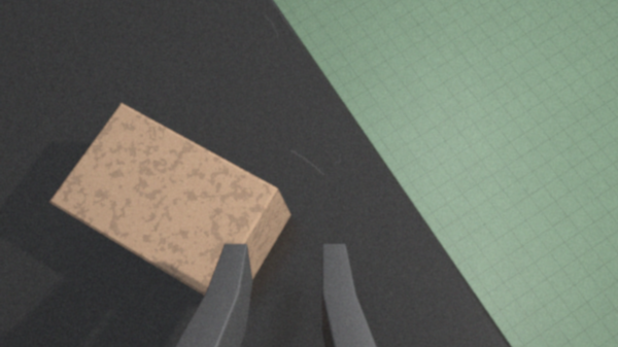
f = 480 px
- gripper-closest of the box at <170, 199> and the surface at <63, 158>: box at <170, 199>
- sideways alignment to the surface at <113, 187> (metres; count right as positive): -0.060
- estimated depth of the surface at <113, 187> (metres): 0.160
